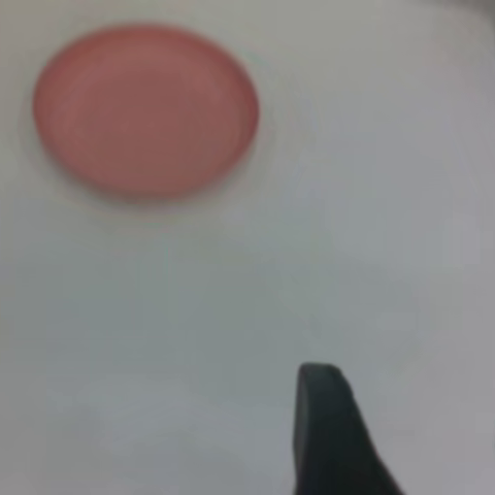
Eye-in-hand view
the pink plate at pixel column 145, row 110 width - 20.5 cm
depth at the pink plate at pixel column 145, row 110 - 58.3 cm
